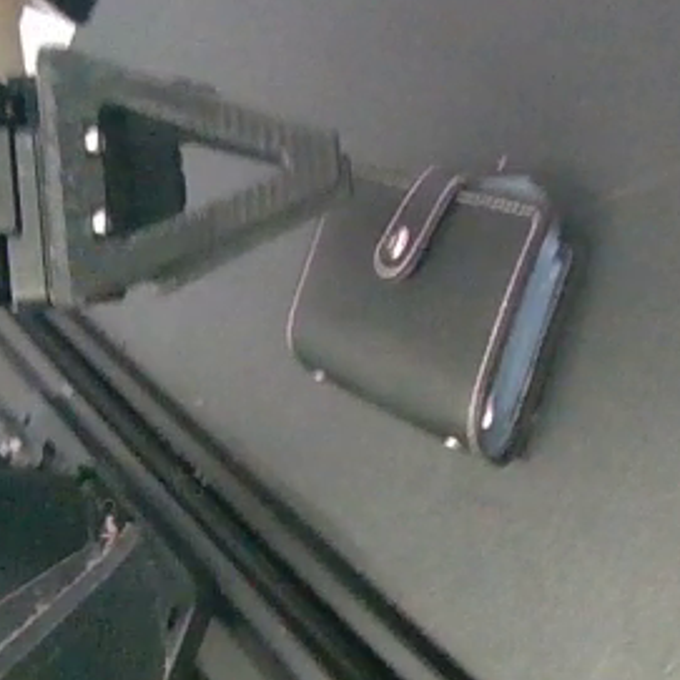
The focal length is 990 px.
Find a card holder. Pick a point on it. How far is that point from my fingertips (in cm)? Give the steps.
Where the fingertips would meet: at (515, 590), depth ≈ 9.6 cm
Card holder: at (432, 277), depth ≈ 30.8 cm
Forward = object depth − fingertip depth = 30.8 − 9.6 = 21.2 cm
Right of the fingertips ≈ -2.0 cm
Down from the fingertips ≈ -2.5 cm
Straight-line distance = √(forward² + right² + down²) = √(21.2² + (-2.0)² + (-2.5)²) = 21.4 cm
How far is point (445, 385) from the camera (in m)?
0.292
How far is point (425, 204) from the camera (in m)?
0.314
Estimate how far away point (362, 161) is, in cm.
38.1
